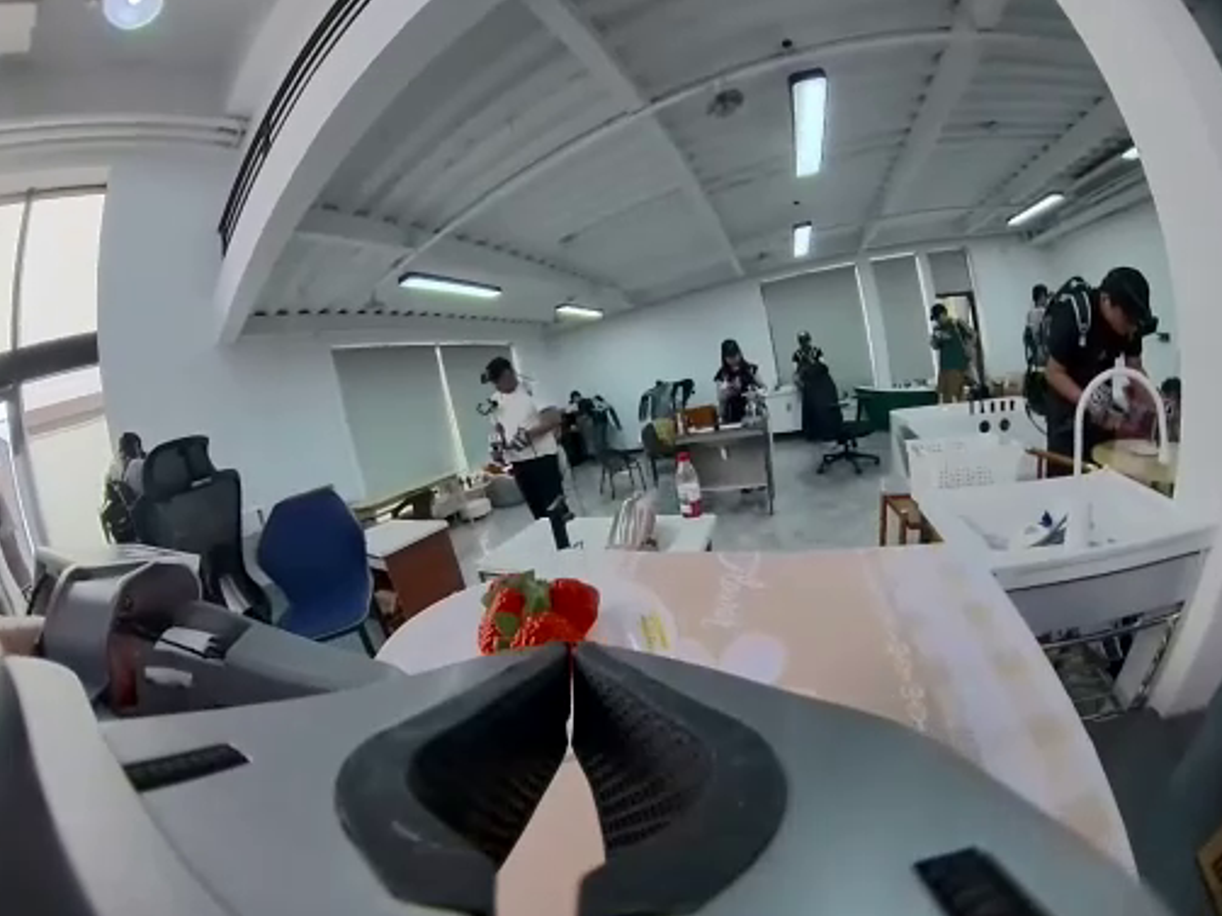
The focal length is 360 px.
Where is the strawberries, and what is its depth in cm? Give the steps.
Location: (540, 608)
Edge pixels: (482, 614), (598, 614)
Size in pixels = 598 - 482 = 116 px
Actual size ~ 5.8 cm
Depth = focal length * actual size / size in pixels = 360 * 5.8 / 116 = 18.0 cm
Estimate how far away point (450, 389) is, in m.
4.80
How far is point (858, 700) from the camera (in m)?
0.21
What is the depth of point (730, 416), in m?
3.10
